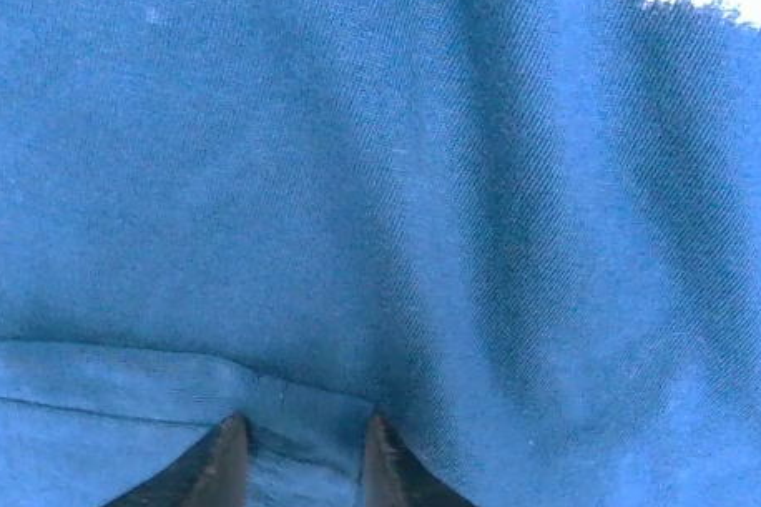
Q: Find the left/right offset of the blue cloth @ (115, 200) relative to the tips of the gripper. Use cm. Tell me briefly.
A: 3.5 cm to the left to line up with the blue cloth @ (115, 200).
